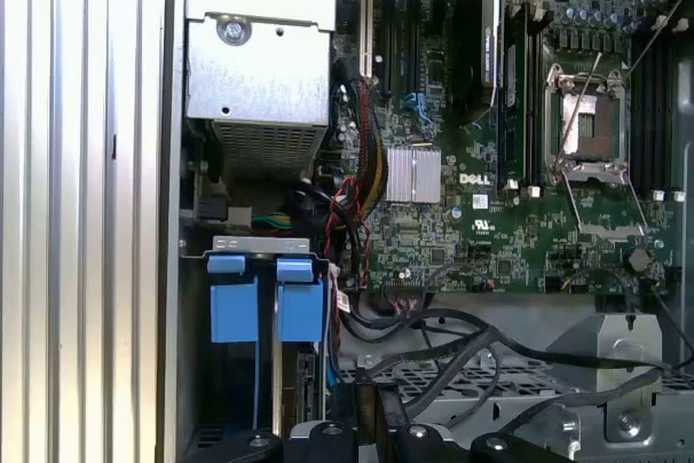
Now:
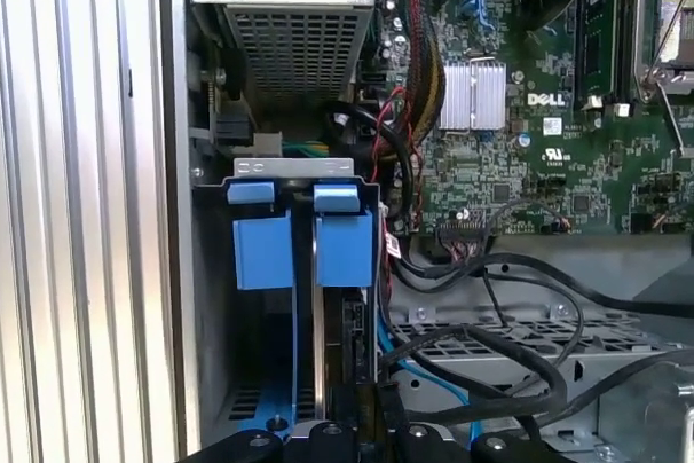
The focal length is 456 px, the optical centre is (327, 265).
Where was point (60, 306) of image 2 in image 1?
[33, 349]
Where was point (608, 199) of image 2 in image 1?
[527, 264]
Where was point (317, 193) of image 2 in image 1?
[280, 265]
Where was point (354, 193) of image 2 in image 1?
[309, 267]
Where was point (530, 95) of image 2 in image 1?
[462, 175]
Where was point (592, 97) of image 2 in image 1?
[510, 181]
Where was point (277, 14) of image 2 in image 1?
[253, 126]
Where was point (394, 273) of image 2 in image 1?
[344, 325]
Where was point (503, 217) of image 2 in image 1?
[439, 277]
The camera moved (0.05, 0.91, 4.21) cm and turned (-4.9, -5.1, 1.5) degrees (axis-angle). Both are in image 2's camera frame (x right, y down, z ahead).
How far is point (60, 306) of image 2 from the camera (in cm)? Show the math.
Match in image 1: (33, 349)
Lens distortion: small
Corrected for the turn = (33, 349) rotated by (4.9, 5.1, -1.5) degrees = (92, 313)
Parallax in x = 92 − 60 = 32 px
Pixels from centre = 92 − 327 = -235 px
Depth = (focal length × move right − pixels from centre × move ahead) ÷ parallax = (456 × 0.05 − (-235) × 4.21) ÷ 32 = (22.8 − (-989.35)) ÷ 32 = 1012.15 ÷ 32 = 31.6 cm
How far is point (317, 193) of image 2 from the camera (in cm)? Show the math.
Match in image 1: (280, 265)
Lens distortion: small
Corrected for the turn = (280, 265) rotated by (4.9, 5.1, -1.5) degrees = (320, 227)
Parallax in y = 227 − 193 = 34 px
Pixels from centre = 227 − 265 = -38 px
Depth = (focal length × move down − pixels from centre × move ahead) ÷ parallax = (456 × 0.91 − (-38) × 4.21) ÷ 34 = (414.96 − (-159.98)) ÷ 34 = 574.94 ÷ 34 = 16.9 cm
